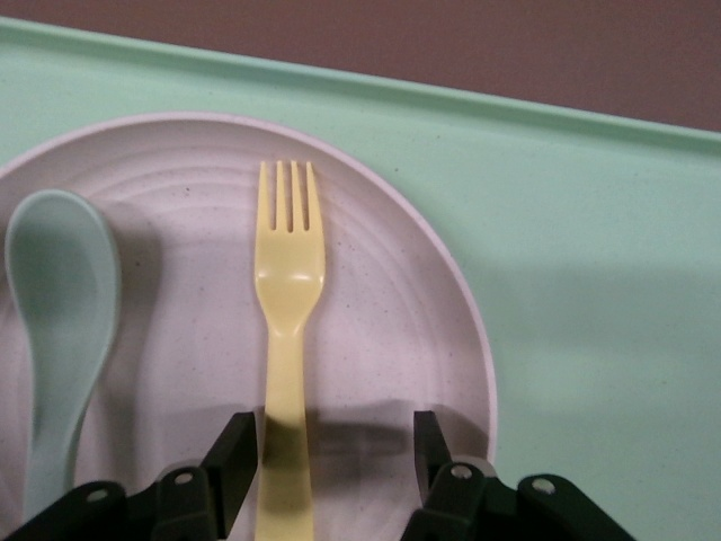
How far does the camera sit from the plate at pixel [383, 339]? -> Depth: 16.5 cm.
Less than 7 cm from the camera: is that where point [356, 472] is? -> No.
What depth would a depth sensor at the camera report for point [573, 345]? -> About 17.3 cm from the camera.
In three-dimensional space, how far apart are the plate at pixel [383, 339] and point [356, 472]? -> 5.2 cm or so.
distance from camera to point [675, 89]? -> It's about 17.4 cm away.
